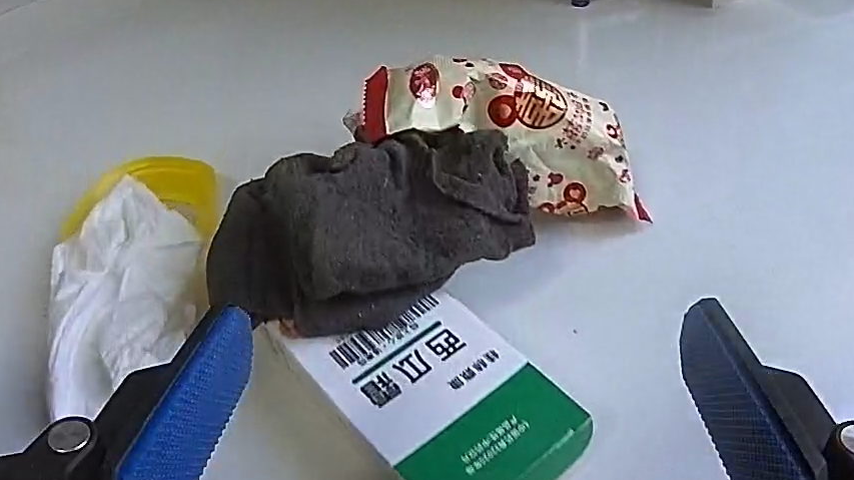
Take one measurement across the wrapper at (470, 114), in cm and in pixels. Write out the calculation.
Physical span ~ 10.6 cm
Edges: (371, 74), (634, 181)
Span in pixels = sqrt((634 - 371)**2 + (181 - 74)**2) = 284 px
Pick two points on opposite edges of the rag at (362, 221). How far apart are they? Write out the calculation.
Physical span ~ 5.2 cm
Edges: (336, 151), (398, 315)
Span in pixels = sqrt((398 - 336)**2 + (315 - 151)**2) = 175 px
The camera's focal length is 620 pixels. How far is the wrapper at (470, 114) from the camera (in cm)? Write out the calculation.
Distance from the camera = focal length * physical span / span in pixels = 620 * 10.6 / 284 = 23.1 cm
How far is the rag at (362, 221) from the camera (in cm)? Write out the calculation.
Distance from the camera = focal length * physical span / span in pixels = 620 * 5.2 / 175 = 18.4 cm
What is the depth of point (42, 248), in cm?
25.1
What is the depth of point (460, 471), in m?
0.143
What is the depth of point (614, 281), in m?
0.222
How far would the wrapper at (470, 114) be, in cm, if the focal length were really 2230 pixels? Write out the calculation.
Distance from the camera = focal length * physical span / span in pixels = 2230 * 10.6 / 284 = 83.2 cm
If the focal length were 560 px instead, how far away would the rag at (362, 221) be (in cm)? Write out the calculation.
Distance from the camera = focal length * physical span / span in pixels = 560 * 5.2 / 175 = 16.6 cm
